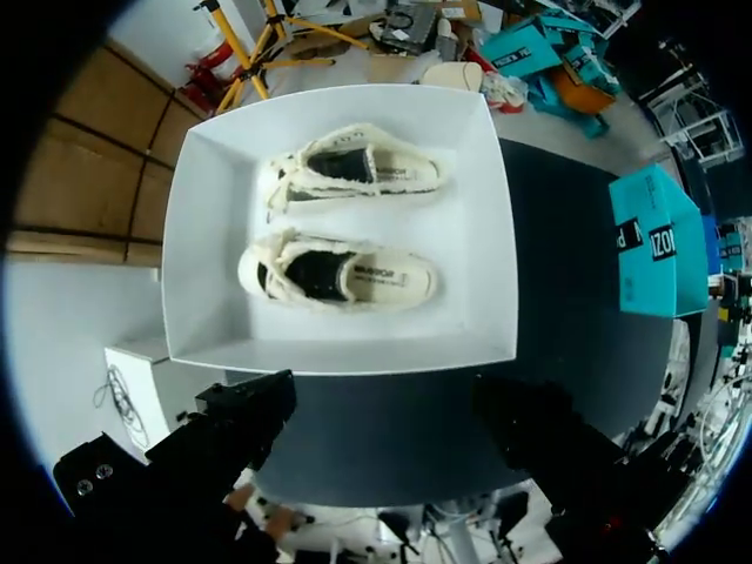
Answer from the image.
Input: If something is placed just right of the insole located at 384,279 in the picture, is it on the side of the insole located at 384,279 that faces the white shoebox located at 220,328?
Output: No
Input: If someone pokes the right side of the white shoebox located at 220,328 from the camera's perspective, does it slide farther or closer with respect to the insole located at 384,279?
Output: Farther
